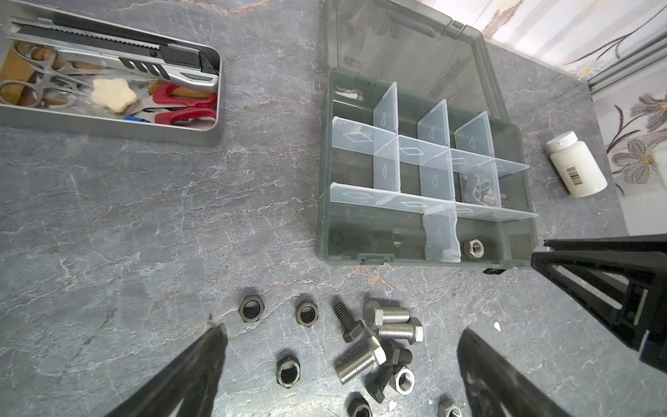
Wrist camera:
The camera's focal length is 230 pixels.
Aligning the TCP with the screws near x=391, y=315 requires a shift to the right.
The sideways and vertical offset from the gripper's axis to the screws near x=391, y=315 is 57 mm right and 123 mm down.
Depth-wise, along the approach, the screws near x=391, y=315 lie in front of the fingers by 112 mm.
